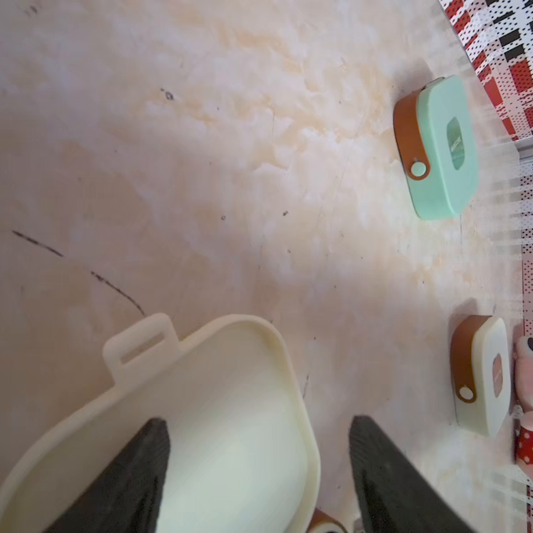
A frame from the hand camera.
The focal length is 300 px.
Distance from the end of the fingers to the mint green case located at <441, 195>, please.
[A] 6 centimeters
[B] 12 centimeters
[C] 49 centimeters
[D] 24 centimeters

[D]

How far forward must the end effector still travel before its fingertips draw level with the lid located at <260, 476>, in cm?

2 centimeters

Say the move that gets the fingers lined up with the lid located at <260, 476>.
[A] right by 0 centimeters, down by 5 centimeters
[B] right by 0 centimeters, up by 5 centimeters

[A]

